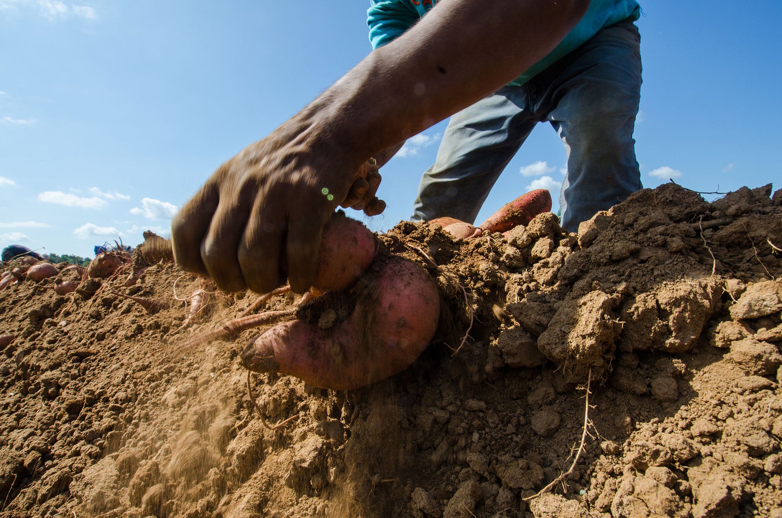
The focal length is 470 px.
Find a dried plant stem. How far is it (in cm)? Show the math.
Pixel: (580, 446)
Edge pixels: (535, 497), (591, 369)
Size in the image = √((591 − 535)² + (497 − 369)²) = 140 px
Actual size ≈ 11.0 cm
Distance from the camera = focal length × actual size ÷ size in the image = 470 × 11.0 ÷ 140 = 36.9 cm
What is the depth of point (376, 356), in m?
0.479
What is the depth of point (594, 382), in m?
0.402
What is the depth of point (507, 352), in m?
0.442
